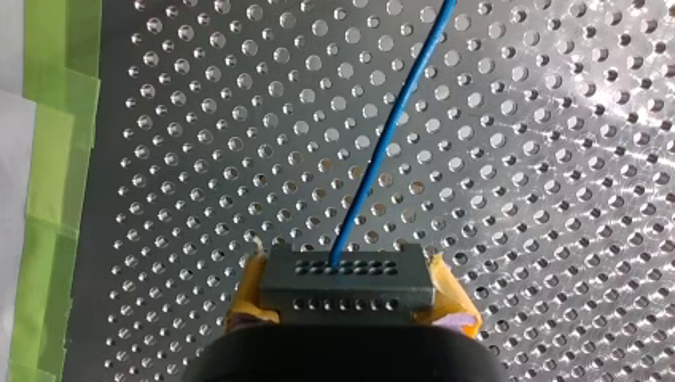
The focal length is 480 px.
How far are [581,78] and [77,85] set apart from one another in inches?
12.21

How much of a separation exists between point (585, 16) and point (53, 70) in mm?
324

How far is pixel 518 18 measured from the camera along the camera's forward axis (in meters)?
0.27

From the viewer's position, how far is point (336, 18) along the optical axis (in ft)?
0.93

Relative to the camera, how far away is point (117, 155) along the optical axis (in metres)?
0.32

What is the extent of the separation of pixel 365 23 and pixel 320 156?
0.08 meters

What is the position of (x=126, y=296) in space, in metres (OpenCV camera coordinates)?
(-0.155, 0.067, 0.350)

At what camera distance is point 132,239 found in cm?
33.7

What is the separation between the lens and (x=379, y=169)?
12.02 inches

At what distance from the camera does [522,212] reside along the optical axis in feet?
1.00

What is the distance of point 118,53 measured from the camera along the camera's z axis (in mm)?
301

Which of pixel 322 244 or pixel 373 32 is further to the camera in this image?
pixel 322 244

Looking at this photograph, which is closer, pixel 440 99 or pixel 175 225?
pixel 440 99

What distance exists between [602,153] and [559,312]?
10.8 cm

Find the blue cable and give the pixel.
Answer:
[382, 150]

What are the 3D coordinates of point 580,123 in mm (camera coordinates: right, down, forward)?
(144, -49, 289)

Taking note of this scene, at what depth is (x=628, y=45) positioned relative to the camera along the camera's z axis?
27.2 cm

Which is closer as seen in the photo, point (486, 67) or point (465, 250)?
point (486, 67)
